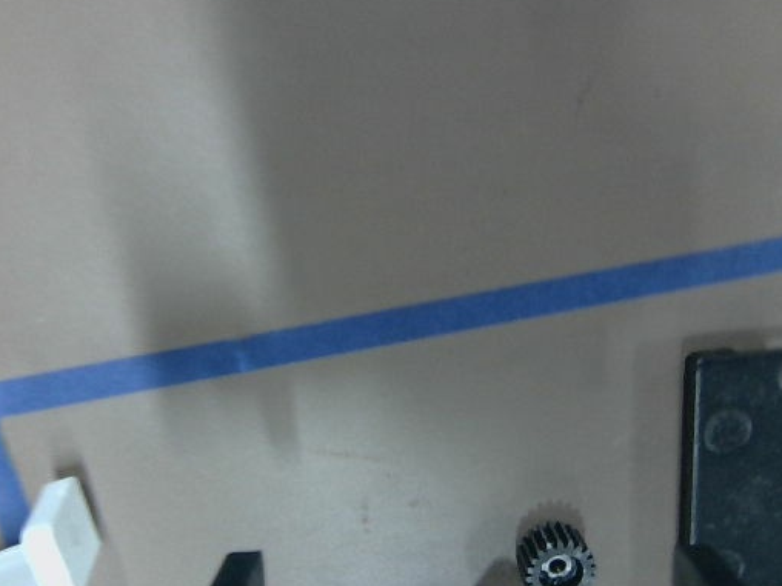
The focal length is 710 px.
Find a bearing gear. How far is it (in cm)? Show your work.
Location: (556, 563)
Endpoints: (525, 579), (585, 545)
Span in pixels = √((585 − 525)² + (579 − 545)²) = 69 px
True span ≈ 2.0 cm
Distance = focal length × true span / span in pixels = 710 × 2.0 / 69 = 20.6 cm
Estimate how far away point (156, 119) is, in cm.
17.6
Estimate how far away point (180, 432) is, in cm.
19.7
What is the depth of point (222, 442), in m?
0.198
